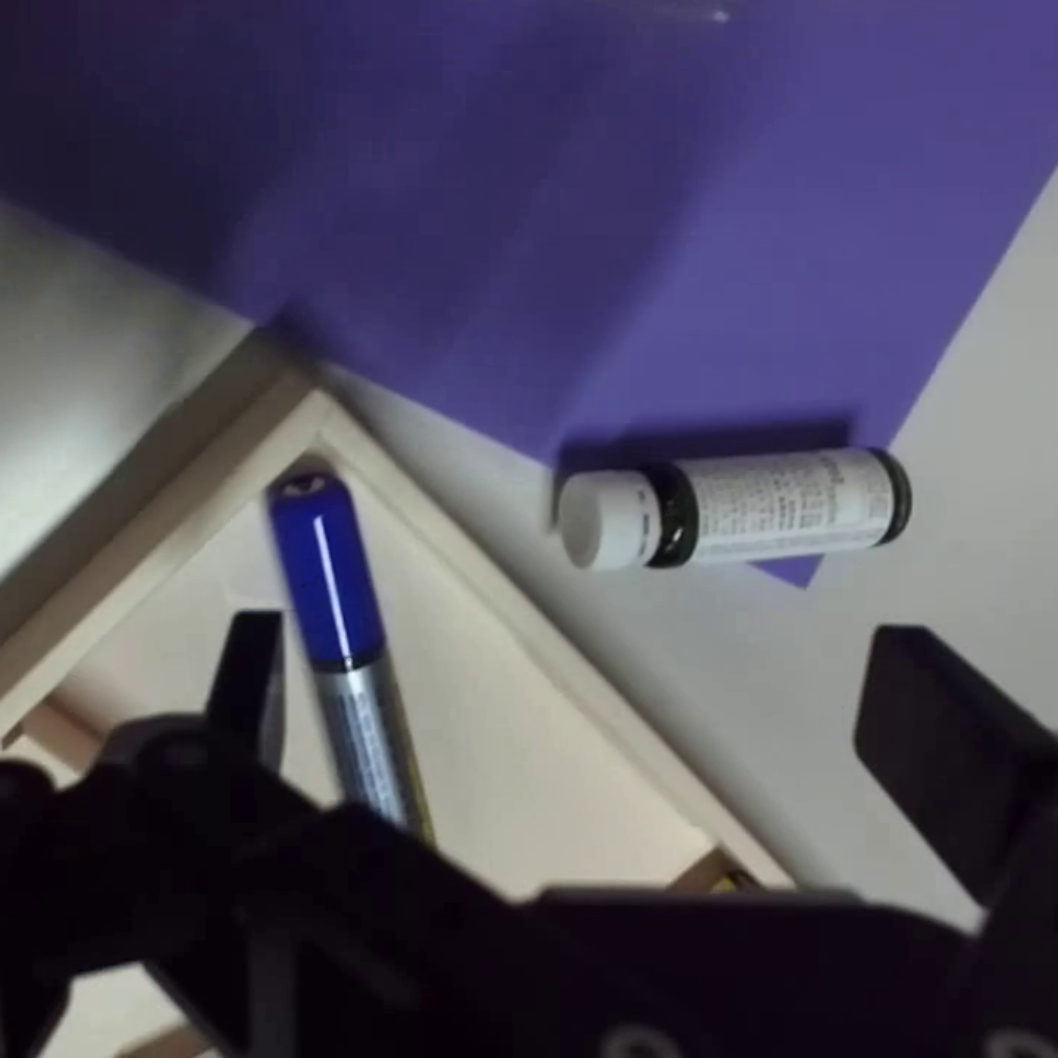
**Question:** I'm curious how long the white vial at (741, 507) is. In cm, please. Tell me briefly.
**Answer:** End to end, the white vial at (741, 507) spans about 8.1 cm.

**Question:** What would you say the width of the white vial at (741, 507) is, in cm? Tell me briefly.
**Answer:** The real-world width of the white vial at (741, 507) is close to 2.4 cm.

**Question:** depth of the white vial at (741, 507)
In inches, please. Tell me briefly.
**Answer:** The camera sees the white vial at (741, 507) at a depth of 9.1 in.

